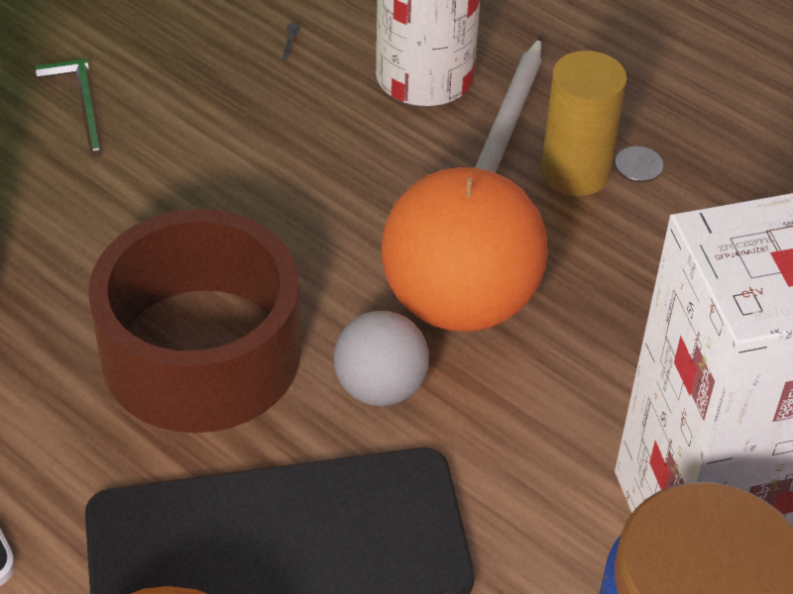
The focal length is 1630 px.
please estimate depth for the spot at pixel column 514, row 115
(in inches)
33.6 in
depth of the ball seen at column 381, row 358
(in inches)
27.9 in
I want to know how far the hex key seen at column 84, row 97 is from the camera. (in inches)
33.9 in
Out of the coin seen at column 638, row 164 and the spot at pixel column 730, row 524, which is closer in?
the spot at pixel column 730, row 524
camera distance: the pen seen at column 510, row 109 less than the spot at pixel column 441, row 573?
no
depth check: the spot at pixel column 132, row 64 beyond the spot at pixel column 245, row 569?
yes
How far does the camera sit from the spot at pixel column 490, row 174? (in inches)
29.3 in
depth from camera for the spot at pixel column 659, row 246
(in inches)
31.8 in
